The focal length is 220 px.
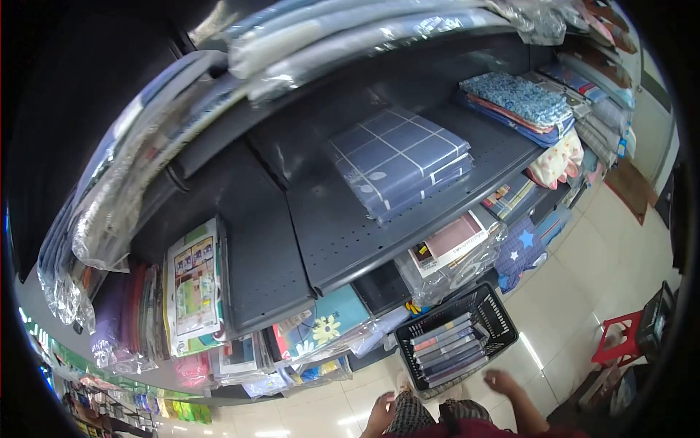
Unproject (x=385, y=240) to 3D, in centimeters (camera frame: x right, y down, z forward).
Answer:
(7.3, 4.7, 42.0)

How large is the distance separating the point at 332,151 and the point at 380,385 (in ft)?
4.13

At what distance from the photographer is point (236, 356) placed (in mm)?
614

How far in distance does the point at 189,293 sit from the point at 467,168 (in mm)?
739

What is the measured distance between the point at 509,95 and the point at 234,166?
94.9cm

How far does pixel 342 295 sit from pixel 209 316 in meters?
0.38

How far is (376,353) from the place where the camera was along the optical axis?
3.525 feet

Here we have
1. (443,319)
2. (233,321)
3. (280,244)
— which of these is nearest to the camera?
(233,321)

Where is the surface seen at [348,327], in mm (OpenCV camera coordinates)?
(3, 308, 557)

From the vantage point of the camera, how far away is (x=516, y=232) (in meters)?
0.76

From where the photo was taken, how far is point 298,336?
0.58 m

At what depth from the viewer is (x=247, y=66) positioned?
0.423 ft

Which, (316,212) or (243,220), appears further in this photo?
(243,220)

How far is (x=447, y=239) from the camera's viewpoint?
0.53 m

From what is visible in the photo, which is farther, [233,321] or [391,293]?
[391,293]

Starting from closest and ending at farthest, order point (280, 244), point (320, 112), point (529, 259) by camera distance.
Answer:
point (280, 244) → point (320, 112) → point (529, 259)

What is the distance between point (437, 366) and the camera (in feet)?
2.08

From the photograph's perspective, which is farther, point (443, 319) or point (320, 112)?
point (443, 319)

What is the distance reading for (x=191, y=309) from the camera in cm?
42.2

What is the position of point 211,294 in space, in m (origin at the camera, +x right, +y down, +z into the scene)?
(-0.321, 0.187, 0.431)

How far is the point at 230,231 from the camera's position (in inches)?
24.10

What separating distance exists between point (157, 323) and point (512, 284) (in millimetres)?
1365

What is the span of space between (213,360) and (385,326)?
72.8cm
